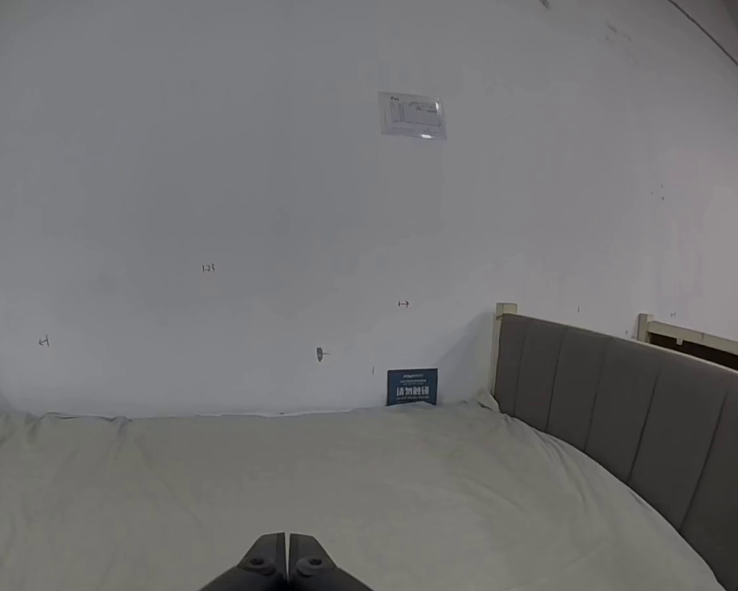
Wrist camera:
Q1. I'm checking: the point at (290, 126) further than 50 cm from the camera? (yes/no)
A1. yes

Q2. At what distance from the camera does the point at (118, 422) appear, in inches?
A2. 34.9

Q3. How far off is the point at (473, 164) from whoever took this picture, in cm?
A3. 125.9

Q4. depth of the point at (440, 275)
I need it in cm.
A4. 124.0

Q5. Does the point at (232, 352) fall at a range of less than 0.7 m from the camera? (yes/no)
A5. no

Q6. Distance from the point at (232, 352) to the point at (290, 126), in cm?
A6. 75.1

